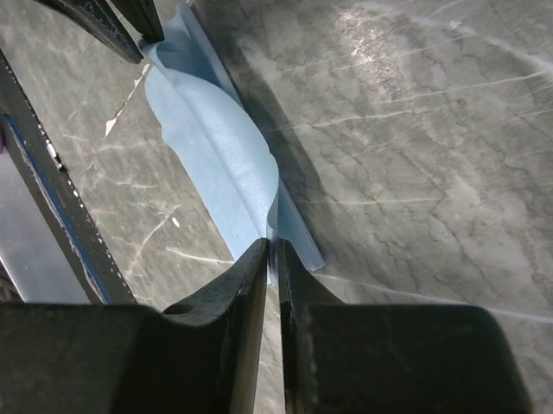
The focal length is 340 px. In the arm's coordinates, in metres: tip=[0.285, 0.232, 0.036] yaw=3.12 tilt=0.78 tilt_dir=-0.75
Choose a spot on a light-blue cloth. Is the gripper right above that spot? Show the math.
Light-blue cloth: pixel (219, 146)
Going straight down, the gripper lands at: (272, 246)
Offset right in the image ≈ -0.039 m
Offset up in the image ≈ 0.038 m
Image right, in the arm's axes = (cos(yaw), sin(yaw)) = (cos(3.12), sin(3.12)) = (-1.000, 0.022)
Image up, in the arm's axes = (-sin(yaw), cos(yaw)) = (-0.022, -1.000)
Move = offset right × image right + offset up × image up = -0.039 × (-1.000, 0.022) + 0.038 × (-0.022, -1.000) = (0.038, -0.039) m
New position = tip + move = (0.285, 0.232) + (0.038, -0.039) = (0.323, 0.193) m
Distance to move = √(0.038² + (-0.039)²) = 0.054 m
Lined up (within 0.02 m)? 0.054 ≥ 0.02, so no
